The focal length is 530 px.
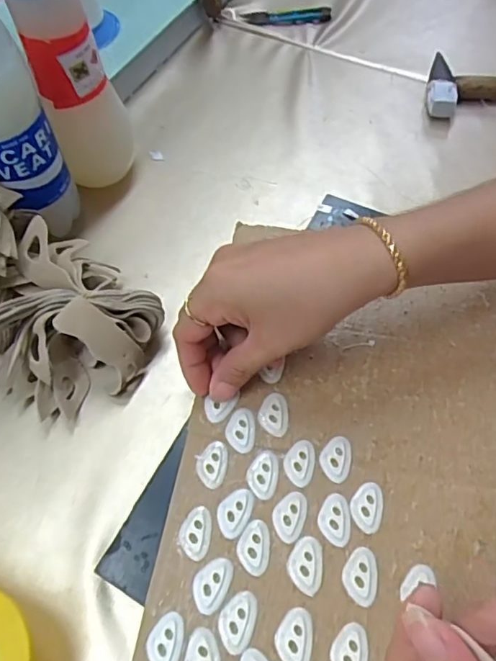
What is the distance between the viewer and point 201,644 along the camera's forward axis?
0.871ft

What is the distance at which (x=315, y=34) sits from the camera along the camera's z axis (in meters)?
0.552

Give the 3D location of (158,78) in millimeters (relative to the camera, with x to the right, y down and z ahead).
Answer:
(-90, -253, 518)

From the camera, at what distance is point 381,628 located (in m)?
0.270

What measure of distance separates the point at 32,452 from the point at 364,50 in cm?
49.1

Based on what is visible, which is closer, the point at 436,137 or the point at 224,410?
the point at 224,410

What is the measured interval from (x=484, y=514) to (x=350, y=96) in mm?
387

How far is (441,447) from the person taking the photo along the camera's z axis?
0.313 meters

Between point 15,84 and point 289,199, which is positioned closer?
point 15,84

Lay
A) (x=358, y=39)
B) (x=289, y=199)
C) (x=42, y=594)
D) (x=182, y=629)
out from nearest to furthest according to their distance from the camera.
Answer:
(x=182, y=629) < (x=42, y=594) < (x=289, y=199) < (x=358, y=39)

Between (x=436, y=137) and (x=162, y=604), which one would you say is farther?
(x=436, y=137)

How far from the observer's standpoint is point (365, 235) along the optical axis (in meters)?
0.276

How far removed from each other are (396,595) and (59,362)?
0.797 feet

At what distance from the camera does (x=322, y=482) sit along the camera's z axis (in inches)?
11.92

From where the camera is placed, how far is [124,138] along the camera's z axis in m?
0.446

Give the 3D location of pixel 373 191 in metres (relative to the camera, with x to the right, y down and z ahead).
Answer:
(0.105, -0.117, 0.443)

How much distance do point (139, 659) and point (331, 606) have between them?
0.318 feet

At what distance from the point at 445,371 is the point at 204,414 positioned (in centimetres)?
15.0

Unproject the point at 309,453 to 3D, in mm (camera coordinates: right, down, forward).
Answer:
(35, 70, 309)

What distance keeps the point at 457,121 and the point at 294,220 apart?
0.621ft

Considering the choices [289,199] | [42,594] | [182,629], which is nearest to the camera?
[182,629]

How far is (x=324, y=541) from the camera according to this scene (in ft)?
0.943

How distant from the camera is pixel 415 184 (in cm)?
44.6
